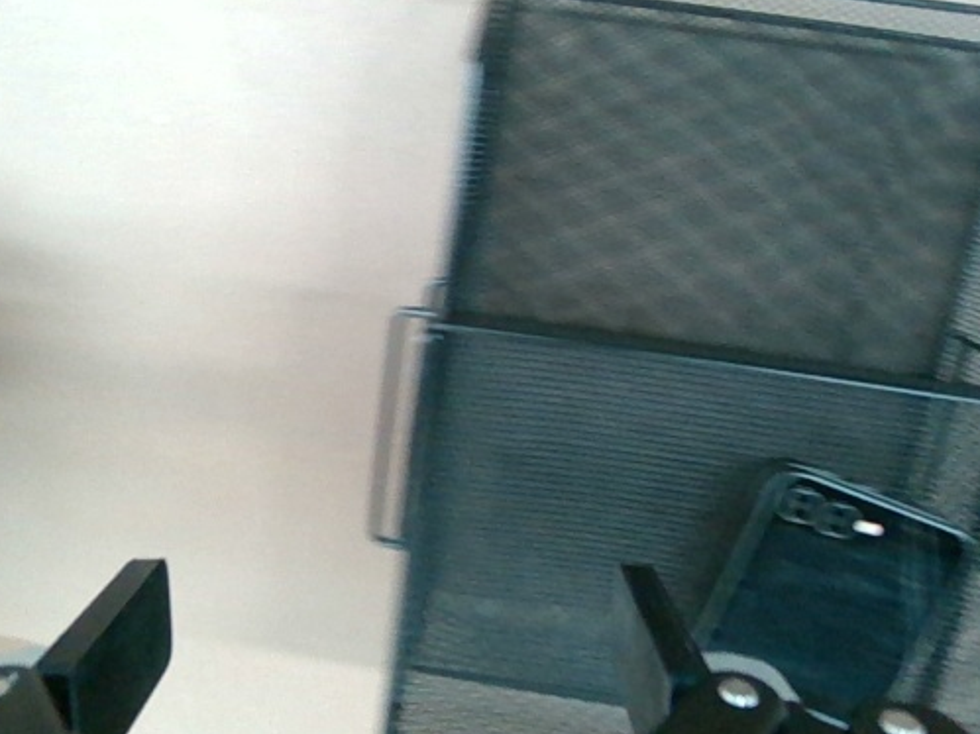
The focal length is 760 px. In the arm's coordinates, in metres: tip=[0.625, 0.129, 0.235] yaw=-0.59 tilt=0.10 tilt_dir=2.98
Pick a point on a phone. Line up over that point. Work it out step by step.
Phone: pixel (839, 574)
Going straight down, the gripper lands at: (444, 424)
Offset right in the image ≈ 0.138 m
Offset up in the image ≈ -0.047 m
Image right, in the arm's axes = (cos(yaw), sin(yaw)) = (cos(-0.59), sin(-0.59)) = (0.831, -0.556)
Image up, in the arm's axes = (-sin(yaw), cos(yaw)) = (0.556, 0.831)
Move = offset right × image right + offset up × image up = 0.138 × (0.831, -0.556) + (-0.047) × (0.556, 0.831) = (0.089, -0.116) m
Target = tip + move = (0.625, 0.129) + (0.089, -0.116) = (0.714, 0.013) m
Distance to move = √(0.089² + (-0.116)²) = 0.146 m
Lined up already (within 0.02 m)? 0.146 ≥ 0.02, so no
